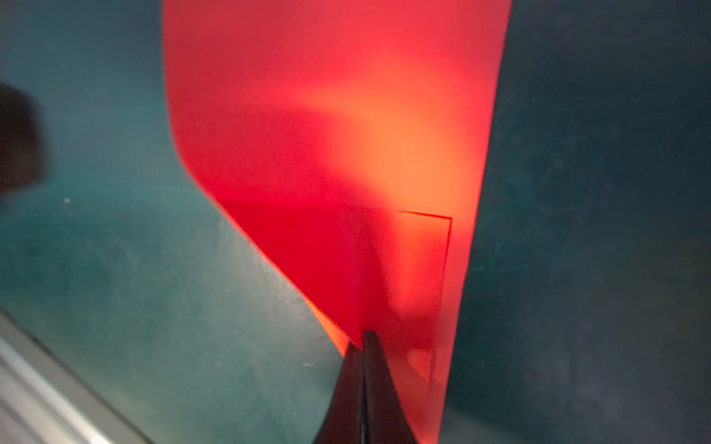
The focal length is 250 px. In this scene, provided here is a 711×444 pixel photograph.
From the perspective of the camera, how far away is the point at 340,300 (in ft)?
0.326

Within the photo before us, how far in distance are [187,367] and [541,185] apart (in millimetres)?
174

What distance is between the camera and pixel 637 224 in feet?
0.242

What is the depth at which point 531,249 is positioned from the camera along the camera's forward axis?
81 millimetres

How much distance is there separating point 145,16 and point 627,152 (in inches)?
7.52

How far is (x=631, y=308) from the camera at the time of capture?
7.6 cm

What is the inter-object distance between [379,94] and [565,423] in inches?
4.79

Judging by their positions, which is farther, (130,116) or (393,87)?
(130,116)

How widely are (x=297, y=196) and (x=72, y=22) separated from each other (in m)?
0.147

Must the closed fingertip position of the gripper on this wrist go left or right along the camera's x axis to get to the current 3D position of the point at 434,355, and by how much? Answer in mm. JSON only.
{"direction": "right", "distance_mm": 30}

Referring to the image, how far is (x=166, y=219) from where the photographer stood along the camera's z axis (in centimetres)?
12.1

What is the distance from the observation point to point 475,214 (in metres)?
0.084

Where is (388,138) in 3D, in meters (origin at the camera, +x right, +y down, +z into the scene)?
(0.011, -0.023, 0.087)

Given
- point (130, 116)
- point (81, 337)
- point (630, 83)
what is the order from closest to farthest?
point (630, 83)
point (130, 116)
point (81, 337)

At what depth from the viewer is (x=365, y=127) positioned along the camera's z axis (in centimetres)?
8.9

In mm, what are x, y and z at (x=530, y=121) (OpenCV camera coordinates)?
(54, -26, 78)

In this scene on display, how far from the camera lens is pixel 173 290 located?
0.406ft

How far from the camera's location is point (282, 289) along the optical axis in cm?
10.7

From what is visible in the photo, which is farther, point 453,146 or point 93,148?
point 93,148

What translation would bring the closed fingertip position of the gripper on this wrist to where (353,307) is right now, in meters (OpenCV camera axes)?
(-0.001, -0.014, 0.004)

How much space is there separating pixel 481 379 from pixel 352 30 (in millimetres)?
123

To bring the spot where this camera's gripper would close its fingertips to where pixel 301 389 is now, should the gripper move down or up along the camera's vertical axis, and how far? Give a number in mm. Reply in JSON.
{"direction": "down", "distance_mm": 25}

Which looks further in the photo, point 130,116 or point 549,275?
point 130,116

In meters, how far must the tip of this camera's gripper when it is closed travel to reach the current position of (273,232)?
0.054

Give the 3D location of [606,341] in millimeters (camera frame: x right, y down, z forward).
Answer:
(79, 40, 79)

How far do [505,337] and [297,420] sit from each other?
0.313 feet

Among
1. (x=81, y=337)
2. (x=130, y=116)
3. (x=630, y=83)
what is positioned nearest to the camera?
(x=630, y=83)
